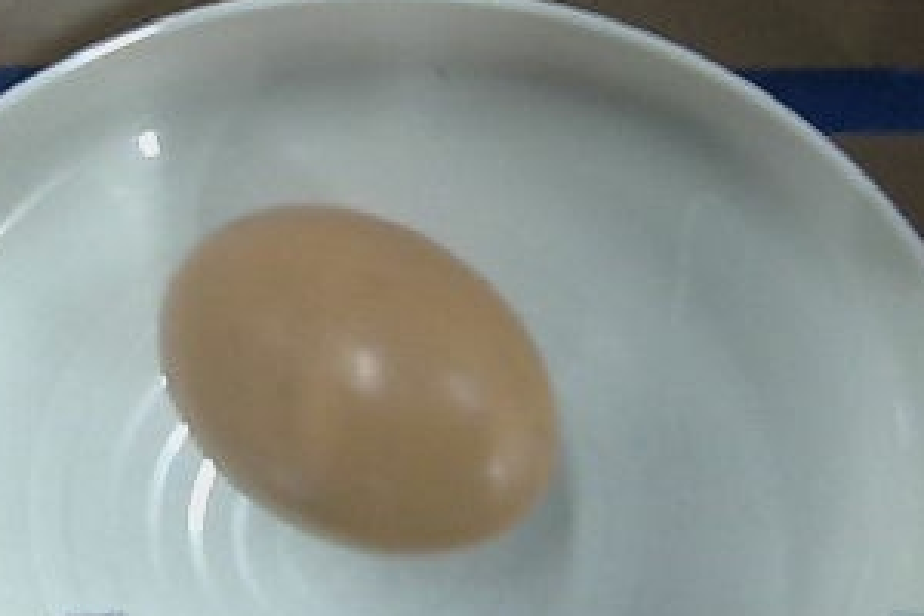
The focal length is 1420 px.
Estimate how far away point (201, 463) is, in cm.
22.1
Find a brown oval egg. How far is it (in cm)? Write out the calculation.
Position in the image: (355, 377)
Edge pixels: (170, 284), (551, 474)
Apparent span = √((551 − 170)² + (474 − 284)²) = 426 px
Physical span ≈ 6.5 cm
Depth = focal length × physical span / apparent span = 1420 × 6.5 / 426 = 21.7 cm
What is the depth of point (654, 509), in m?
0.223
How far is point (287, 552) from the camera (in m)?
0.227
